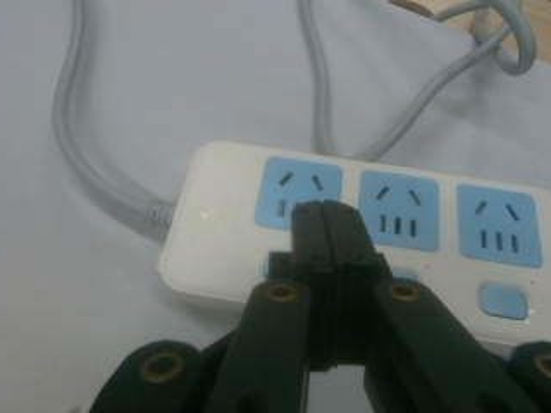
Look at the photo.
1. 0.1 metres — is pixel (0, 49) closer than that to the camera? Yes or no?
no
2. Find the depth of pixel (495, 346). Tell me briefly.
Close to 0.137 metres.
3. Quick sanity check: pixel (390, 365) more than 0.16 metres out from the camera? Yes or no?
no
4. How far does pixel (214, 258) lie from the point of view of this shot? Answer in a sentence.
I'd say 0.148 metres.
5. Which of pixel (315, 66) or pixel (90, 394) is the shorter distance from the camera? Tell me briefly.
Pixel (90, 394), I think.
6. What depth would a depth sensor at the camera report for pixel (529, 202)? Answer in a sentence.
It's 0.157 metres away.
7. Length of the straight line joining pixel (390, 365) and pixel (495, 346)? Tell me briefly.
roughly 0.097 metres
